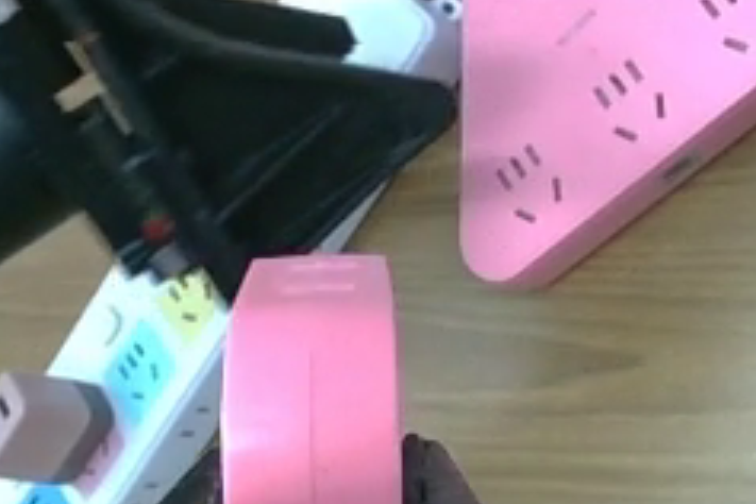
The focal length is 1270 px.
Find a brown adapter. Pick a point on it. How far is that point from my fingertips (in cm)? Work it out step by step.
Where the fingertips would meet: pixel (328, 469), depth ≈ 14.9 cm
Brown adapter: pixel (33, 432), depth ≈ 50.0 cm
Ahead = object depth - fingertip depth = 50.0 - 14.9 = 35.1 cm
Right of the fingertips ≈ -12.9 cm
Down from the fingertips ≈ 3.1 cm
Straight-line distance = sqrt(ahead^2 + right^2 + down^2) = sqrt(35.1^2 + (-12.9)^2 + 3.1^2) = 37.5 cm
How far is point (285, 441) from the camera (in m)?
0.115
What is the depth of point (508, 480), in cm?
42.7
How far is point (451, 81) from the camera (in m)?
0.453
